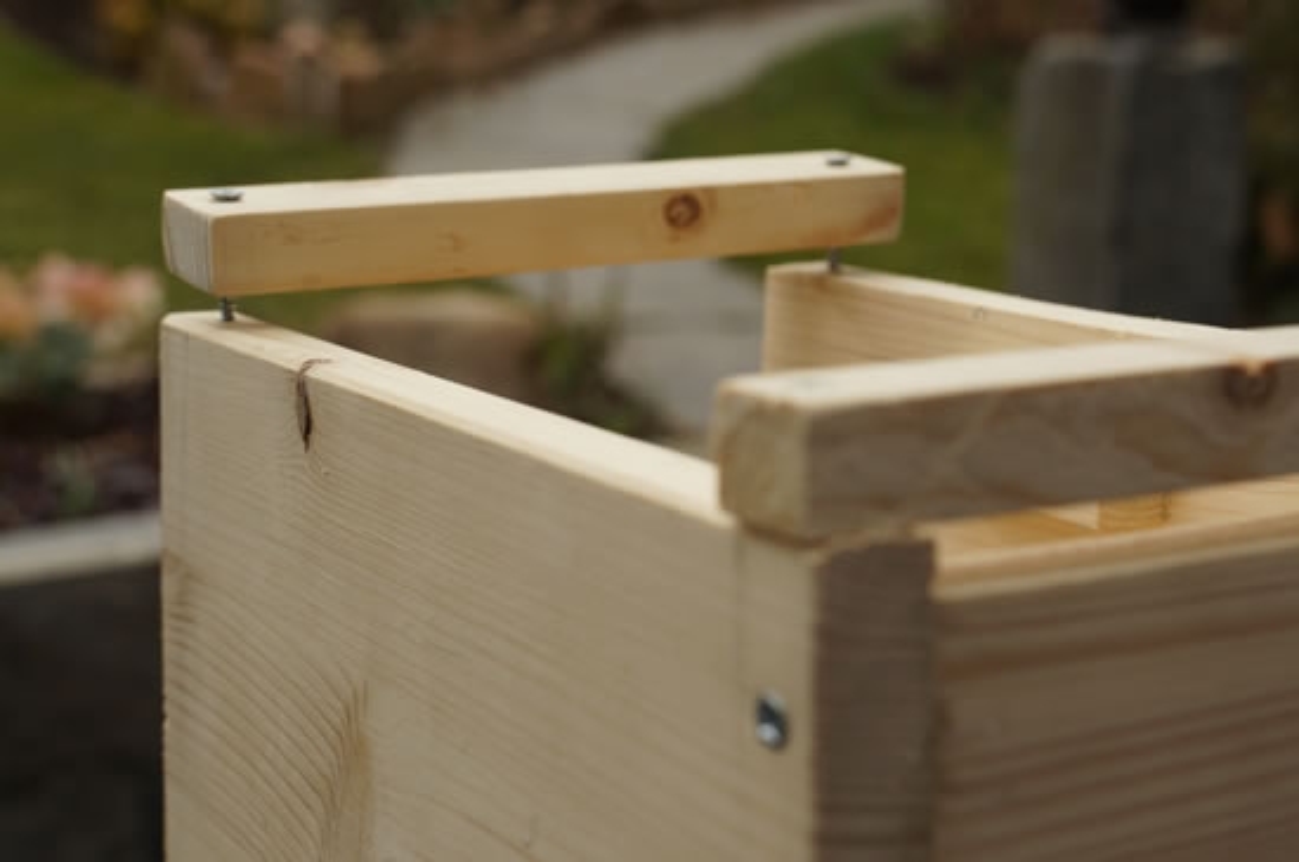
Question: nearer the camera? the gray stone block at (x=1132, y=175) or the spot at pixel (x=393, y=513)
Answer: Of the gray stone block at (x=1132, y=175) and the spot at pixel (x=393, y=513), the shallower in depth is the spot at pixel (x=393, y=513).

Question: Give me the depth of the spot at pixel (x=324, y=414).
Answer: From where the picture was taken, the spot at pixel (x=324, y=414) is about 1.90 m away.

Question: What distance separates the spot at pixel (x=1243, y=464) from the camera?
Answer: From the lens, the spot at pixel (x=1243, y=464) is about 1.74 m away.

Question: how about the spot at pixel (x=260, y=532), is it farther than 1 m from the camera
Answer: yes

